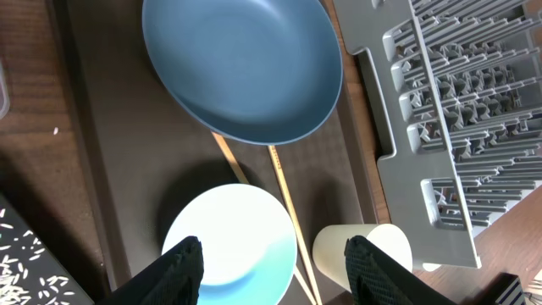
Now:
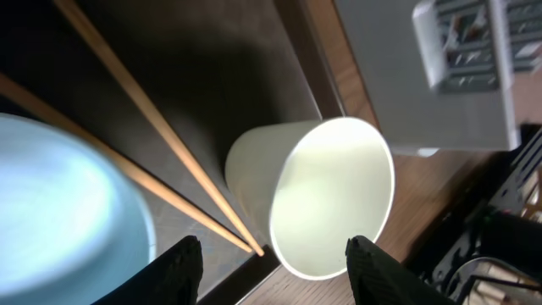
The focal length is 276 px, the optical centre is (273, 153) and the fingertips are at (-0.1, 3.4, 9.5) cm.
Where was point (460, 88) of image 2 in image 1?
[447, 227]
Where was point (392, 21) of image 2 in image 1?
[409, 184]
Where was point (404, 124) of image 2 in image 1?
[414, 244]
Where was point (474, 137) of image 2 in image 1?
[457, 256]
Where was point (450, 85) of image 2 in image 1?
[442, 224]
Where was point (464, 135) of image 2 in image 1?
[451, 254]
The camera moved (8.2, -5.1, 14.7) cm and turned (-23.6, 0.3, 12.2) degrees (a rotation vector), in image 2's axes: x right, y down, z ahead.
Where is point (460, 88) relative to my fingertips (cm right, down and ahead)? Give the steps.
Same point in image 1: (447, 227)
Lens distortion: small
Without the rotation = (447, 227) rotated by (23.6, -0.3, -12.2) degrees = (445, 74)
Disparity in x = 445 - 460 = -15 px
Pixels from centre = 445 - 273 = 172 px
Depth = (focal length * move right - pixels from centre * move ahead) / disparity = (276 * 8.2 - 172 * 14.7) / (-15) = (2263.2 - 2528.4) / (-15) = -265.2 / (-15) = 17.7 cm
Right of the camera = (x - centre x) * depth / focal length = (460 - 273) * 17.7 / 276 = 12.0 cm
Down from the camera = (y - centre y) * depth / focal length = (88 - 153) * 17.7 / 276 = -4.2 cm
From the fingertips = (right, down, depth) - fingertips = (12.0, -4.2, 17.7) - (-0.1, 3.4, 9.5) = (12.1, -7.6, 8.2) cm
Would closing now pinch that exact spot? no
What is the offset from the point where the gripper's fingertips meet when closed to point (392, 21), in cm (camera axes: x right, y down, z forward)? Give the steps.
Same point in image 1: (409, 184)
Lens distortion: small
Without the rotation = (409, 184) rotated by (23.6, -0.3, -12.2) degrees = (407, 36)
Disparity in x = 407 - 392 = 15 px
Pixels from centre = 407 - 273 = 134 px
Depth = (focal length * move right - pixels from centre * move ahead) / disparity = (276 * 8.2 - 134 * 14.7) / 15 = (2263.2 - 1969.8) / 15 = 293.4 / 15 = 19.6 cm
Right of the camera = (x - centre x) * depth / focal length = (392 - 273) * 19.6 / 276 = 8.5 cm
Down from the camera = (y - centre y) * depth / focal length = (21 - 153) * 19.6 / 276 = -9.4 cm
From the fingertips = (right, down, depth) - fingertips = (8.5, -9.4, 19.6) - (-0.1, 3.4, 9.5) = (8.6, -12.8, 10.1) cm
Would closing now pinch that exact spot? no
